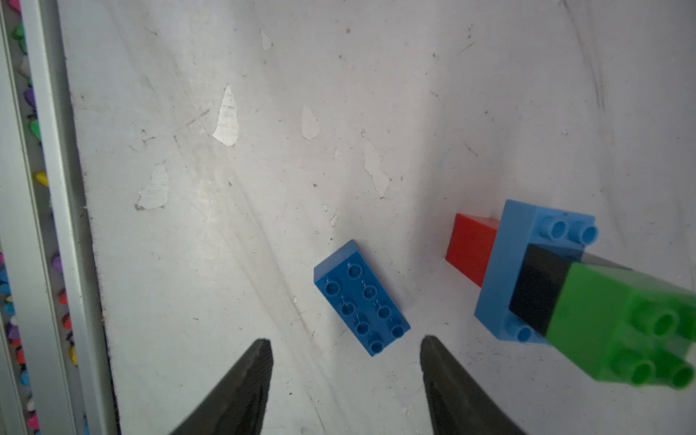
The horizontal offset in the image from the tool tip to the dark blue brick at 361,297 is 1.0 cm to the right.
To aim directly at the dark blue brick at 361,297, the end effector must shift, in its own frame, down.
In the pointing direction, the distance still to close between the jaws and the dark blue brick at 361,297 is 5.1 cm.
